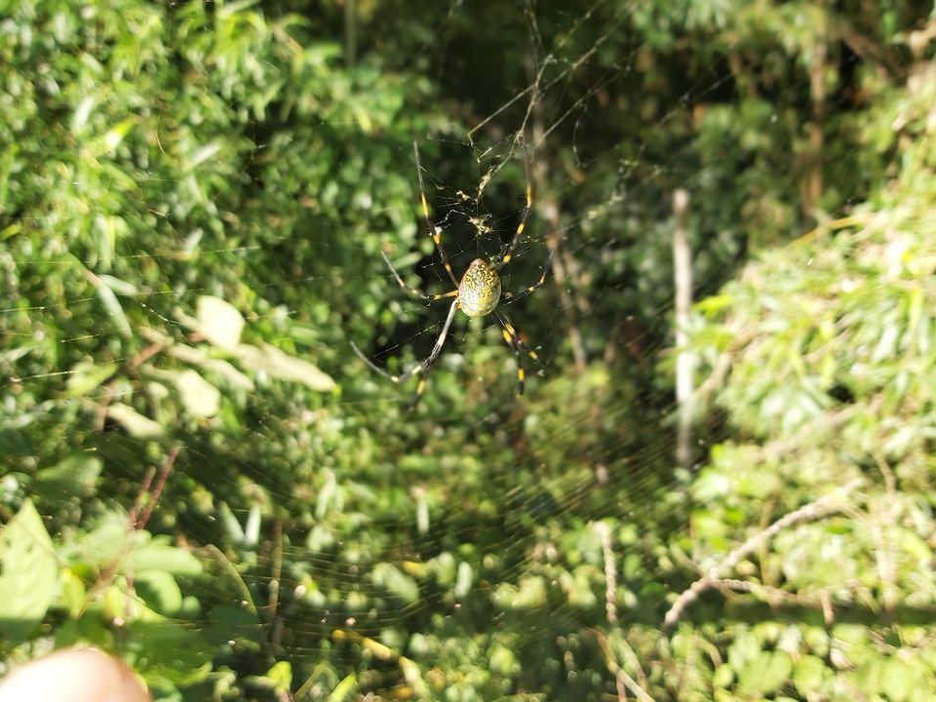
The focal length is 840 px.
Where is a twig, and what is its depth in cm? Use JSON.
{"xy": [752, 546], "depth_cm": 95.6}
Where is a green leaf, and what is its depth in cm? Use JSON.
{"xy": [19, 573], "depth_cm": 48.6}
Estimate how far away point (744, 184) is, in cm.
124.5
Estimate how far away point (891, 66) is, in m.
1.15
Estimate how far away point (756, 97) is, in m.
1.26
